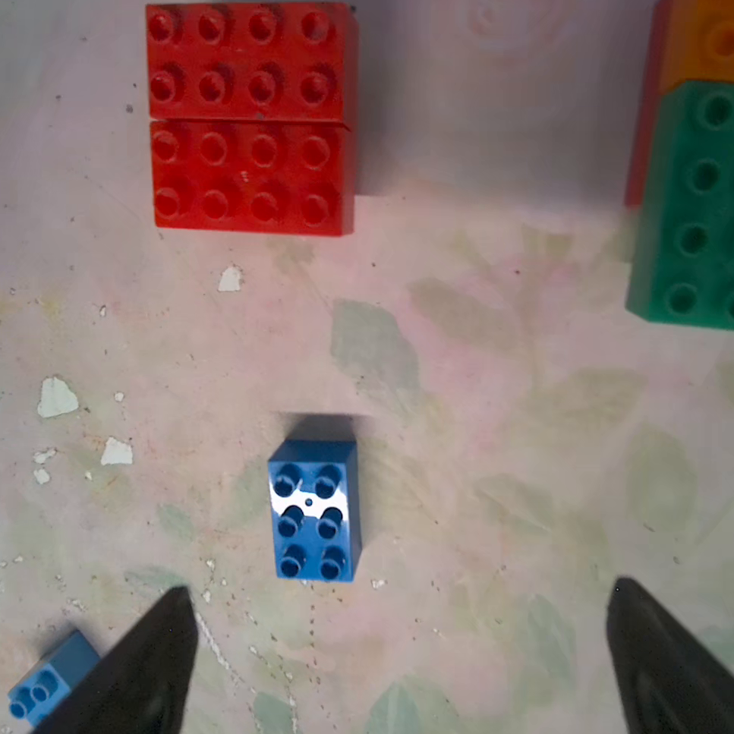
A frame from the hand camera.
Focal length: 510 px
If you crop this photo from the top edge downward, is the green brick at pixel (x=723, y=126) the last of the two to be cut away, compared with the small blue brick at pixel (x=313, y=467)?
no
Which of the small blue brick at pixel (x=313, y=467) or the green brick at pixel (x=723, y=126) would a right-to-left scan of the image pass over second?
the small blue brick
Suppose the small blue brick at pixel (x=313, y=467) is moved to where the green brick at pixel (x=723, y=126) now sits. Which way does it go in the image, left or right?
right
